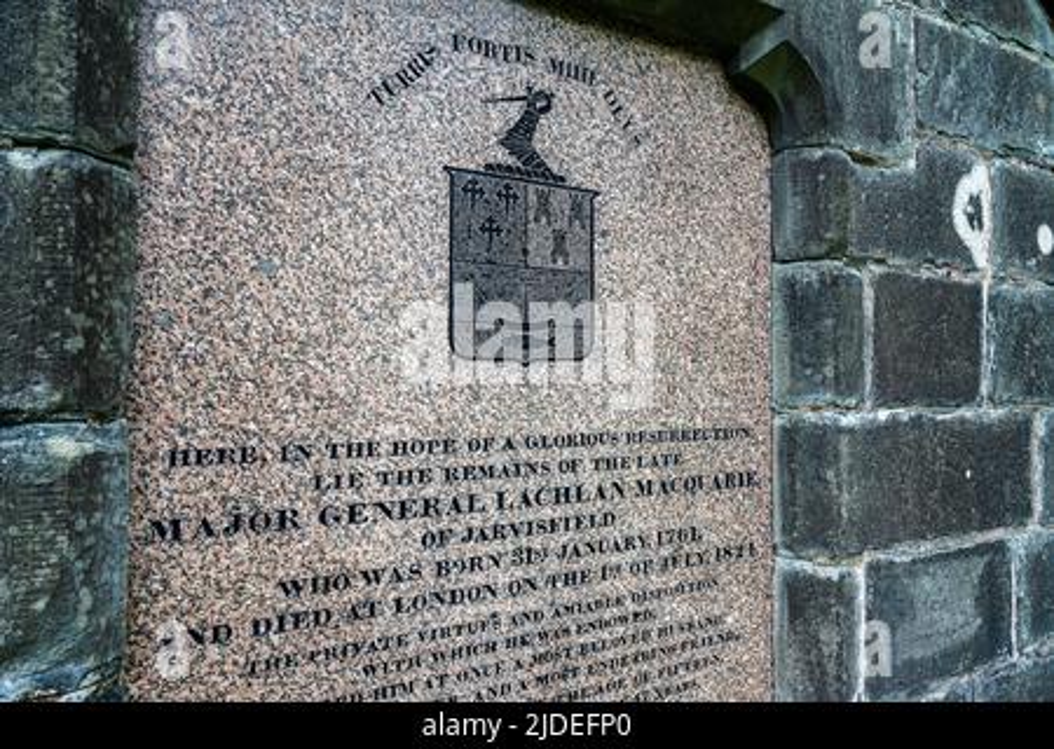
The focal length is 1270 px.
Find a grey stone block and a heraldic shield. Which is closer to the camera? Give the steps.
Grey stone block: pixel (898, 478), depth ≈ 206.3 cm
Heraldic shield: pixel (521, 268), depth ≈ 181.8 cm
Comparison: 181.8 < 206.3
Closer: heraldic shield
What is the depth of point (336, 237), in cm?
167.7
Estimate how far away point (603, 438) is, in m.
1.883
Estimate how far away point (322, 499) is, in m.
1.659
